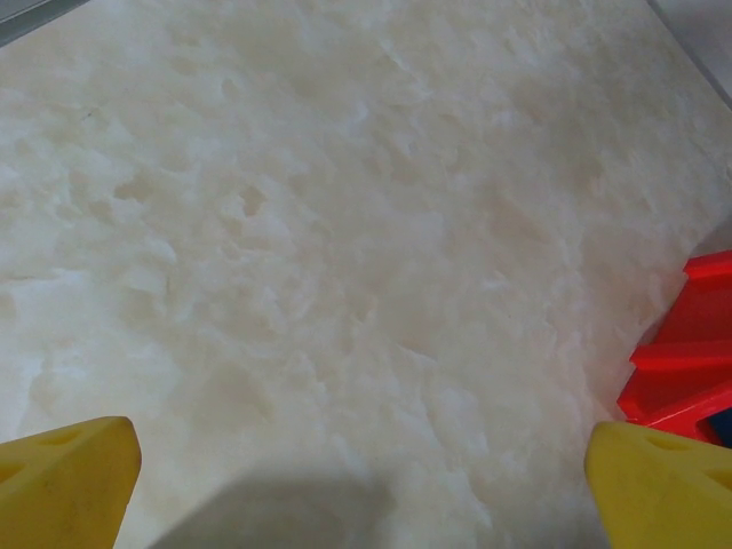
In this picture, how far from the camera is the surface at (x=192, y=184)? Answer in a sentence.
The camera is separated from the surface at (x=192, y=184) by 195 mm.
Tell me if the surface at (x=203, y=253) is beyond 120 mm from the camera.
Yes.
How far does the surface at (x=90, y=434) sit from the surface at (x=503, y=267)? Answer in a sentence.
The Euclidean distance from the surface at (x=503, y=267) to the surface at (x=90, y=434) measures 219 mm.
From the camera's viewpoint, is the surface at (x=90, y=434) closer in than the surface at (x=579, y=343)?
Yes.
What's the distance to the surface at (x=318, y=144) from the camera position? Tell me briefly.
The depth of the surface at (x=318, y=144) is 223 mm.
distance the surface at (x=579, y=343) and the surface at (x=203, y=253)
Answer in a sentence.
The estimated distance from the surface at (x=203, y=253) to the surface at (x=579, y=343) is 215 mm.
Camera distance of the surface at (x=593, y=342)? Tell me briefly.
The scene depth at the surface at (x=593, y=342) is 269 mm.
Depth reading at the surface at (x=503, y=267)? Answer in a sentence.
The surface at (x=503, y=267) has a depth from the camera of 253 mm.
